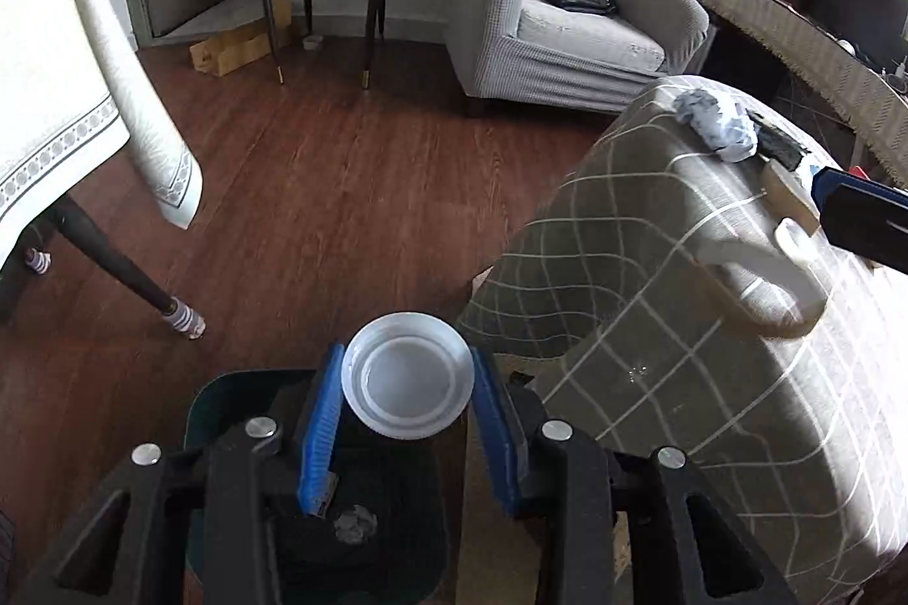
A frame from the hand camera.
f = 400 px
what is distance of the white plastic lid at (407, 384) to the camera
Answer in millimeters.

Depth: 112 millimeters.

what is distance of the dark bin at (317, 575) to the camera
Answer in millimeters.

Depth: 404 millimeters.

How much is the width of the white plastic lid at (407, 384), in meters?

Approximately 0.04 meters.

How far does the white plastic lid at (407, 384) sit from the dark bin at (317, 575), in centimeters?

Roughly 51 centimeters in a straight line.

